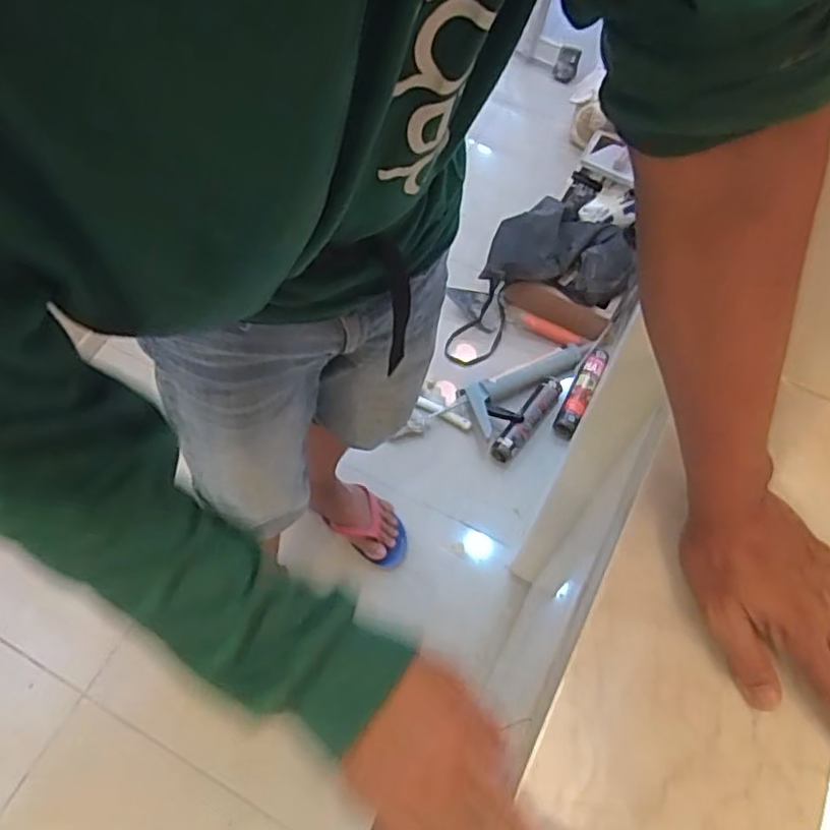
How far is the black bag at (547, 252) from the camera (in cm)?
146.2
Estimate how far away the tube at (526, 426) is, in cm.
140.4
